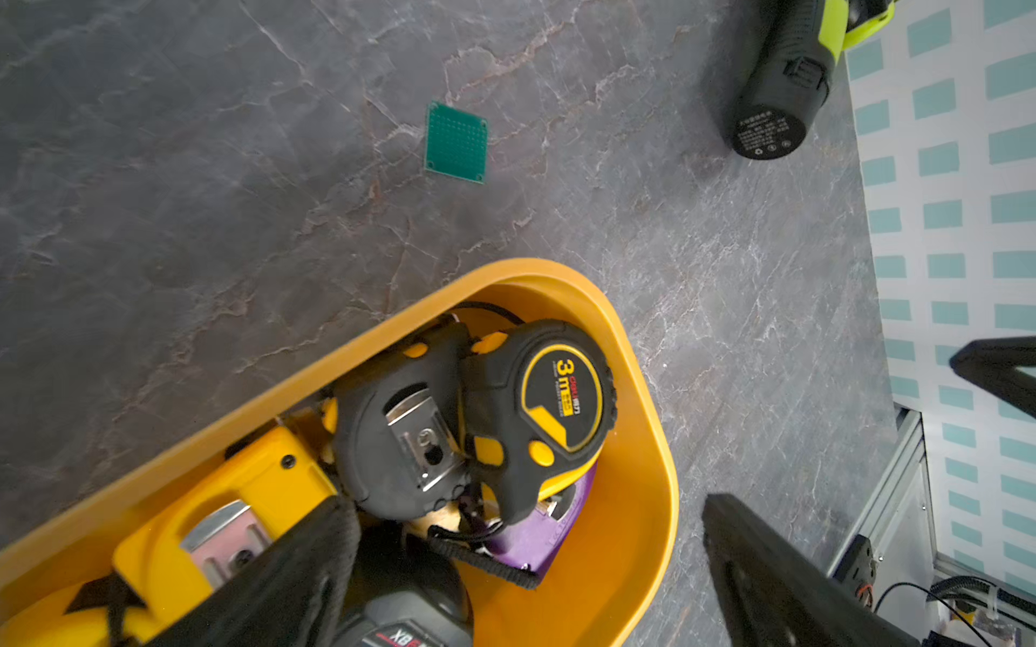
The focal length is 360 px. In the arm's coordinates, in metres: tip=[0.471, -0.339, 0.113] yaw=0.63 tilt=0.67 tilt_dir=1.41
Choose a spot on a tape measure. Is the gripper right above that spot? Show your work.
Tape measure: pixel (537, 392)
Going straight down, the gripper lands at: (449, 448)
Error right in the image ≈ 0.026 m
Error up in the image ≈ 0.024 m
Image right, in the arm's axes = (cos(yaw), sin(yaw)) = (cos(0.63), sin(0.63)) = (0.808, 0.589)
Image up, in the arm's axes = (-sin(yaw), cos(yaw)) = (-0.589, 0.808)
Move = error right × image right + error up × image up = 0.026 × (0.808, 0.589) + 0.024 × (-0.589, 0.808) = (0.007, 0.035) m
New position = tip + move = (0.471, -0.339) + (0.007, 0.035) = (0.478, -0.304) m
Length of the move = √(0.007² + 0.035²) = 0.036 m
Lined up (within 0.02 m)? 0.036 ≥ 0.02, so no
